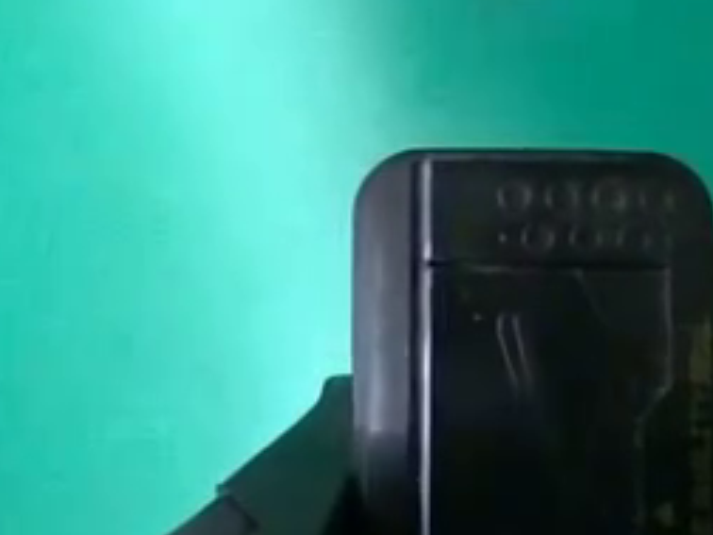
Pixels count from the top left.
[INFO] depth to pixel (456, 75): 248 millimetres.
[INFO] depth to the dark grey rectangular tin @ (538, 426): 75 millimetres.
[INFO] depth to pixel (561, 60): 241 millimetres.
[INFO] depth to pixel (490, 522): 74 millimetres.
